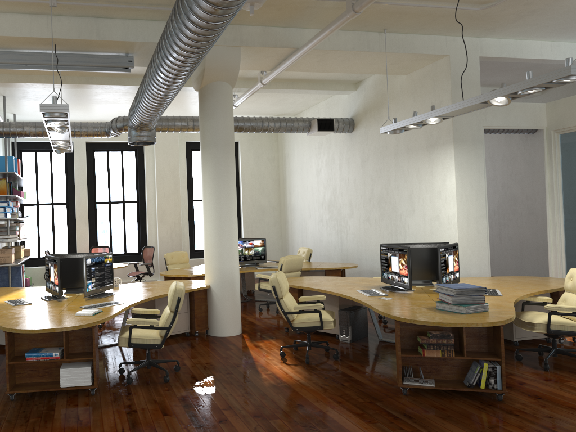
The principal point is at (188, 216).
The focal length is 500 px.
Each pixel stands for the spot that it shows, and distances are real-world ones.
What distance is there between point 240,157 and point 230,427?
35.7 ft

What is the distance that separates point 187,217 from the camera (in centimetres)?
1391

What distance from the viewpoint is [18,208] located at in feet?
43.1

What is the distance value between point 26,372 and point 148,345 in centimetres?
127

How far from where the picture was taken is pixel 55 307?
5.79 metres

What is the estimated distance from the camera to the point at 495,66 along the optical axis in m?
9.54

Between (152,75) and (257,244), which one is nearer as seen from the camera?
(152,75)

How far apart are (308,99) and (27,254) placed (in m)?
7.69

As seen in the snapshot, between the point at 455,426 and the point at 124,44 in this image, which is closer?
the point at 455,426

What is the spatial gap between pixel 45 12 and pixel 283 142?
29.4 ft

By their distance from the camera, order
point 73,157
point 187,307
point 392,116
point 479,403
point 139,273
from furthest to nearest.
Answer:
point 73,157, point 139,273, point 392,116, point 187,307, point 479,403

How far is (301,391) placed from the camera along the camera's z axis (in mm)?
4807

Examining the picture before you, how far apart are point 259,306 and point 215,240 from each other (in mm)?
2410

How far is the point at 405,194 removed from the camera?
8962 millimetres

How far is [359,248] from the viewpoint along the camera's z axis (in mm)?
10479

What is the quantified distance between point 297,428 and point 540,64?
30.3 feet

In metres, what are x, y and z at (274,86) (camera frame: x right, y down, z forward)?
(1.72, -2.60, 10.02)

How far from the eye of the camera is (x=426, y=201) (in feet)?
27.6

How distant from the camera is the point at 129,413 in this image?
14.4ft

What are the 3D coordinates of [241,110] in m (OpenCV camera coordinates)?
(1.32, -2.65, 12.53)

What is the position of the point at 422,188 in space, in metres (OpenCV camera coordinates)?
(3.99, -0.47, 8.51)

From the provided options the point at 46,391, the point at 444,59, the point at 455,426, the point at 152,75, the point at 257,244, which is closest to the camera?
the point at 455,426

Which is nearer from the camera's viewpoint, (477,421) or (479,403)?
(477,421)
